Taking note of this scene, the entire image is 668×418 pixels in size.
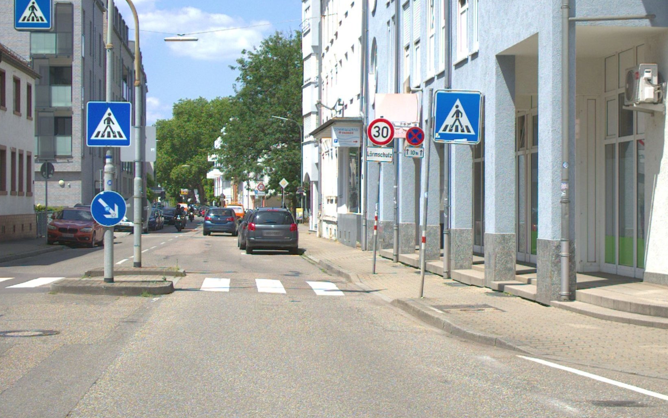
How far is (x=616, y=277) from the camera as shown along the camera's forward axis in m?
23.2

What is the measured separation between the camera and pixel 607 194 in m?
23.9

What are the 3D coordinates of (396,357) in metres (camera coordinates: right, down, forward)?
(0.65, 1.53, 14.45)

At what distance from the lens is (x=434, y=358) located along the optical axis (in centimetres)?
1457

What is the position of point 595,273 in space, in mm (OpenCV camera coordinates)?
(4495, 1089, 23902)

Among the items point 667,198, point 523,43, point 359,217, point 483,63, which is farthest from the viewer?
point 359,217

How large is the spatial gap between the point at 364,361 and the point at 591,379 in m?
2.36

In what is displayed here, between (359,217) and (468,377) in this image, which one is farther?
(359,217)

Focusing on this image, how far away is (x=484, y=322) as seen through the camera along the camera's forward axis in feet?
58.0

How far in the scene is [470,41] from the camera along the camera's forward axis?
2740 centimetres

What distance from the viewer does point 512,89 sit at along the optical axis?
77.1 feet

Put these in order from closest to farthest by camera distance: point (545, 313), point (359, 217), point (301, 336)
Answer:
point (301, 336), point (545, 313), point (359, 217)

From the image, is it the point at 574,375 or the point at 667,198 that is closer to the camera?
the point at 574,375

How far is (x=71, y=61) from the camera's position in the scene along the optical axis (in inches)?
3098

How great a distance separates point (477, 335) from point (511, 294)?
6517 millimetres

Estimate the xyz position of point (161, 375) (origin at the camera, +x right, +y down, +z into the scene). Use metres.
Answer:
(-1.55, 1.48, 12.48)

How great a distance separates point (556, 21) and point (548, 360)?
274 inches

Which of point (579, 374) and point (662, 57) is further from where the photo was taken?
point (662, 57)

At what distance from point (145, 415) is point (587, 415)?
10.9ft

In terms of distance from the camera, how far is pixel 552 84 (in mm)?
23713

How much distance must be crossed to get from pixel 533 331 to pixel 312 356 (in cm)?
335

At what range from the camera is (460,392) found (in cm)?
1177

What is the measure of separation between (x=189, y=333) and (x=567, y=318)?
4996 millimetres
